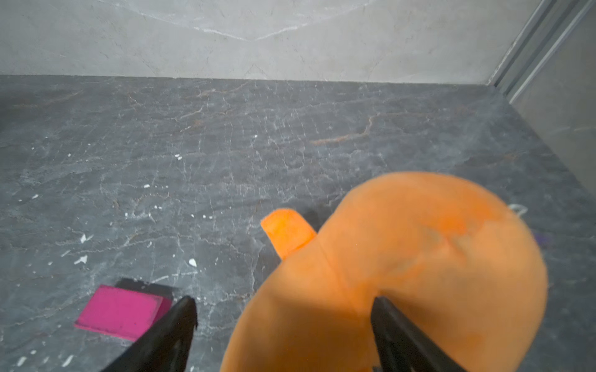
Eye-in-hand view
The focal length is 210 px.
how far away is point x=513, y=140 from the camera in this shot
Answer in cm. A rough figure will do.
27
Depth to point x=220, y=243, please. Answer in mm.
203
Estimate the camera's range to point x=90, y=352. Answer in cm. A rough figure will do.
15
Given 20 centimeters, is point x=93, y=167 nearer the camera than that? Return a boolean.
False
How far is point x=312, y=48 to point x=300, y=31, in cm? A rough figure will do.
3
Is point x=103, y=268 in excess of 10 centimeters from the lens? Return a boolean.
True
